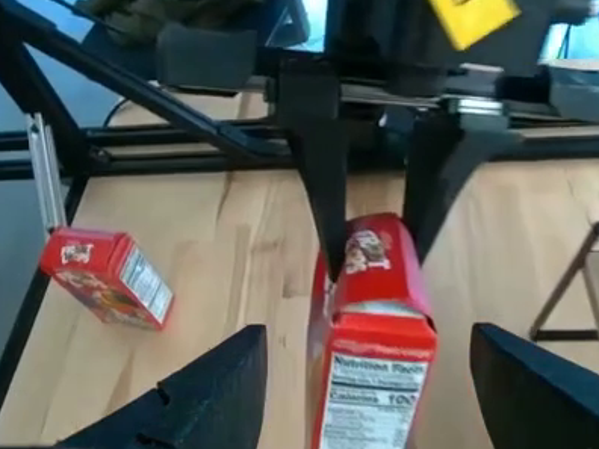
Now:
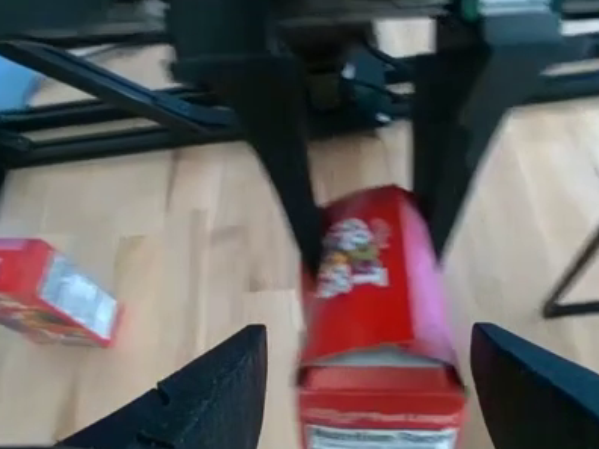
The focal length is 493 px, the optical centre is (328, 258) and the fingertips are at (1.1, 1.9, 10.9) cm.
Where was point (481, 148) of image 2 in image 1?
[453, 196]
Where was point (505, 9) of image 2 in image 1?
[474, 110]
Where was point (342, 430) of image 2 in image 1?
[354, 358]
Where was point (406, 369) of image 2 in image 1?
[400, 317]
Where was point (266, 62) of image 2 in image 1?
[330, 120]
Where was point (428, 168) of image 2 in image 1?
[416, 206]
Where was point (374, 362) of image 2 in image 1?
[379, 310]
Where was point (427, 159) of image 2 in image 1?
[414, 200]
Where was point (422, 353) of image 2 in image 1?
[412, 307]
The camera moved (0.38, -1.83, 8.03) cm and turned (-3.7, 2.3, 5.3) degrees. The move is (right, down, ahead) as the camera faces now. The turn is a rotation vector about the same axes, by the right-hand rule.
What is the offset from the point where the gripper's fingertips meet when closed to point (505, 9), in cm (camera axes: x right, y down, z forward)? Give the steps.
Match in image 1: (474, 110)
Lens distortion: small
Without the rotation = (474, 110) rotated by (3.7, -2.3, -5.3) degrees = (440, 64)
Disparity in x = 440 - 505 = -65 px
Pixels from centre = 440 - 328 = 112 px
Depth = (focal length * move right - pixels from centre * move ahead) / disparity = (493 * 0.38 - 112 * 8.03) / (-65) = (187.34 - 899.36) / (-65) = -712.02 / (-65) = 11.0 cm
Right of the camera = (x - centre x) * depth / focal length = (505 - 328) * 11.0 / 493 = 3.9 cm
Down from the camera = (y - centre y) * depth / focal length = (9 - 258) * 11.0 / 493 = -5.6 cm
Offset = (right, down, depth) - fingertips = (3.9, -5.6, 11.0) - (1.1, 1.9, 10.9) = (2.8, -7.5, 0.1) cm
Would the fingertips close on that exact spot? no
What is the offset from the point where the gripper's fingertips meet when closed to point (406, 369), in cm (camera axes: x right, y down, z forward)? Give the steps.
Match in image 1: (400, 317)
Lens distortion: small
Without the rotation = (400, 317) rotated by (3.7, -2.3, -5.3) degrees = (383, 279)
Disparity in y = 279 - 369 = -90 px
Pixels from centre = 279 - 258 = 21 px
Depth = (focal length * move down - pixels from centre * move ahead) / disparity = (493 * (-1.83) - 21 * 8.03) / (-90) = (-902.19 - 168.63) / (-90) = -1070.82 / (-90) = 11.9 cm
Right of the camera = (x - centre x) * depth / focal length = (406 - 328) * 11.9 / 493 = 1.9 cm
Down from the camera = (y - centre y) * depth / focal length = (369 - 258) * 11.9 / 493 = 2.7 cm
Offset = (right, down, depth) - fingertips = (1.9, 2.7, 11.9) - (1.1, 1.9, 10.9) = (0.8, 0.8, 1.0) cm
Would the fingertips close on that exact spot? maybe
